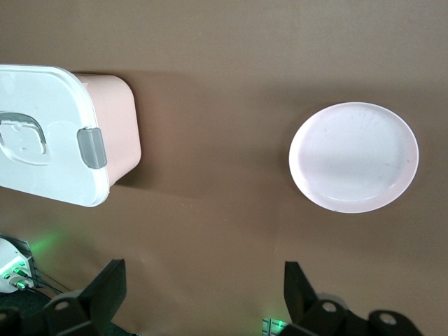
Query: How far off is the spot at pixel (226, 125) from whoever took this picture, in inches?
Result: 19.4 inches.
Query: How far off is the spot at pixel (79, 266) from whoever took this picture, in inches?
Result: 33.9 inches.
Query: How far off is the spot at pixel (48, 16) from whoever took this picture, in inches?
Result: 21.2 inches.
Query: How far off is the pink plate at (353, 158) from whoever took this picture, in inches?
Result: 16.9 inches.
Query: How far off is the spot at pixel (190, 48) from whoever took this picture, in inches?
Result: 18.1 inches.
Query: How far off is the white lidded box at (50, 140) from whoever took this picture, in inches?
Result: 17.6 inches.
